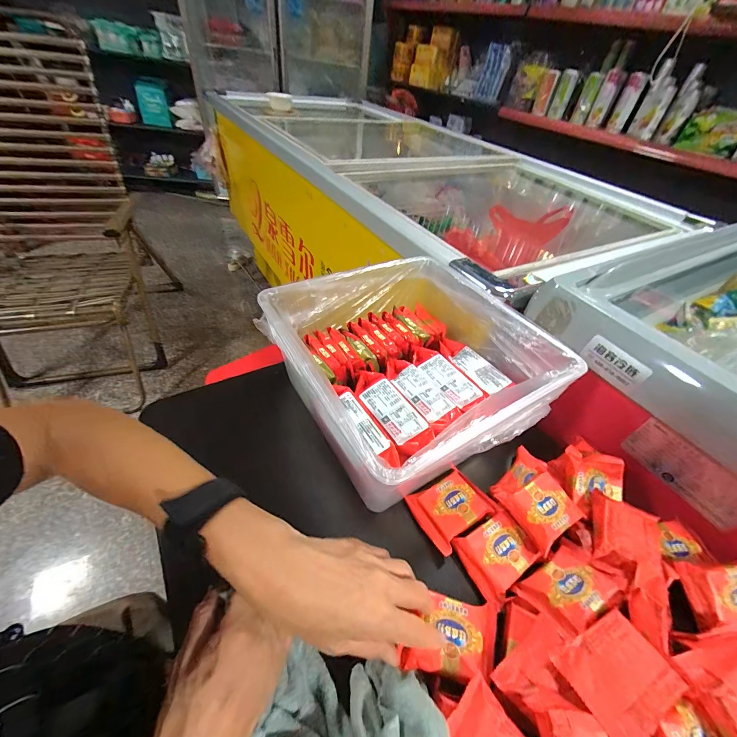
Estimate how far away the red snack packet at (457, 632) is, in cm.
28.8
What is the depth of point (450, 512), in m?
0.37
